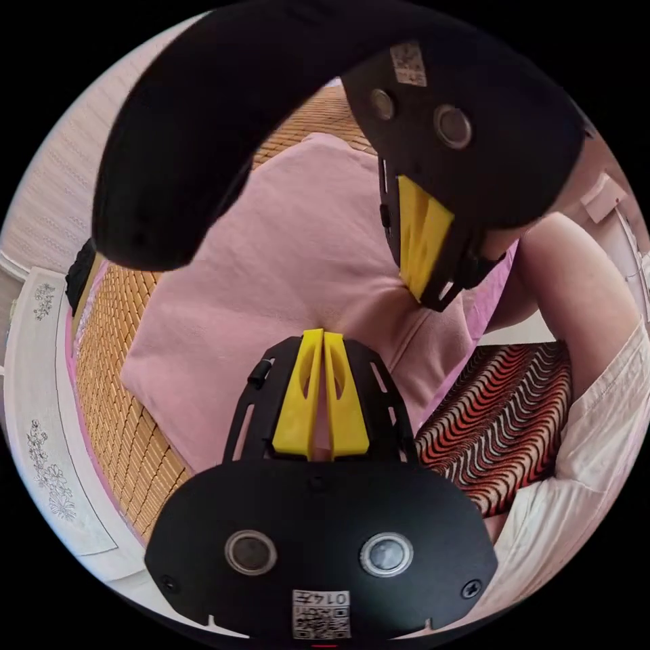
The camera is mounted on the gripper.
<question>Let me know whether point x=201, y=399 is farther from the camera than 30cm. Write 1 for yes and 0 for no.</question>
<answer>0</answer>
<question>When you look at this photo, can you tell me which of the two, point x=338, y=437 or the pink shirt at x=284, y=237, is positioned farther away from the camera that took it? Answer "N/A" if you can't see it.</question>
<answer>the pink shirt at x=284, y=237</answer>
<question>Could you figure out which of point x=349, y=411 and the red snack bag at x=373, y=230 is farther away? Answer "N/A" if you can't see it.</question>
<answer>N/A</answer>
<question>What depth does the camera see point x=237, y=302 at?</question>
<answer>16.8cm</answer>
